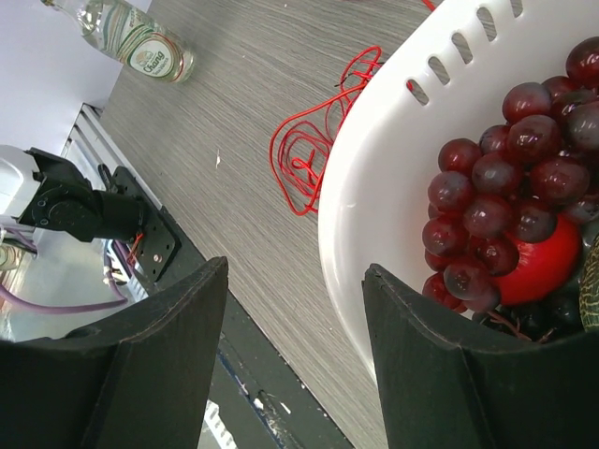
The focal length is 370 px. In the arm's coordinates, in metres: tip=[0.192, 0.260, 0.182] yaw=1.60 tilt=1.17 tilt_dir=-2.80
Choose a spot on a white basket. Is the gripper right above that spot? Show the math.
White basket: pixel (381, 167)
Where the gripper would land: (320, 271)
Error right in the image ≈ 0.026 m
Error up in the image ≈ 0.046 m
Image right, in the arm's axes = (cos(yaw), sin(yaw)) = (cos(1.60), sin(1.60)) = (-0.029, 1.000)
Image up, in the arm's axes = (-sin(yaw), cos(yaw)) = (-1.000, -0.029)
Move = error right × image right + error up × image up = 0.026 × (-0.029, 1.000) + 0.046 × (-1.000, -0.029) = (-0.047, 0.025) m
Goal = tip + move = (0.192, 0.260) + (-0.047, 0.025) = (0.145, 0.285) m
Distance to move = √((-0.047)² + 0.025²) = 0.053 m
Lined up (within 0.02 m)? 0.053 ≥ 0.02, so no
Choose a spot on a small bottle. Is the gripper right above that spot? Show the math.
Small bottle: pixel (113, 25)
Where the gripper would land: (320, 271)
Error right in the image ≈ -0.287 m
Error up in the image ≈ 0.282 m
Image right, in the arm's axes = (cos(yaw), sin(yaw)) = (cos(1.60), sin(1.60)) = (-0.029, 1.000)
Image up, in the arm's axes = (-sin(yaw), cos(yaw)) = (-1.000, -0.029)
Move = error right × image right + error up × image up = -0.287 × (-0.029, 1.000) + 0.282 × (-1.000, -0.029) = (-0.274, -0.295) m
Goal = tip + move = (0.192, 0.260) + (-0.274, -0.295) = (-0.082, -0.035) m
Distance to move = √((-0.274)² + (-0.295)²) = 0.403 m
Lined up (within 0.02 m)? 0.403 ≥ 0.02, so no
